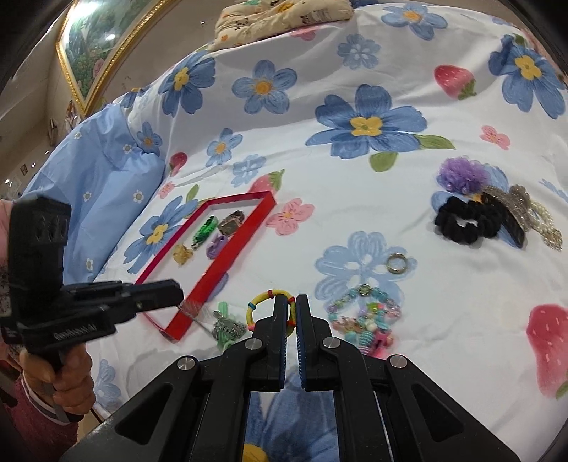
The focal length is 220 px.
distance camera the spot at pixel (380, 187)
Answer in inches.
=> The distance from the camera to the spot at pixel (380, 187) is 11.8 in.
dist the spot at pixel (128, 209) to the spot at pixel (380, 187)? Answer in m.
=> The spot at pixel (380, 187) lies at a distance from the spot at pixel (128, 209) of about 0.803 m.
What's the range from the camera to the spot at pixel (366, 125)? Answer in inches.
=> The z-distance from the camera to the spot at pixel (366, 125) is 17.0 in.
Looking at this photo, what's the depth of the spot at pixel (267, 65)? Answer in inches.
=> The spot at pixel (267, 65) is at a depth of 17.4 in.
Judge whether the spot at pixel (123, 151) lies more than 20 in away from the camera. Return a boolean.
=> true
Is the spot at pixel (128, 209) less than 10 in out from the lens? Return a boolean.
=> false
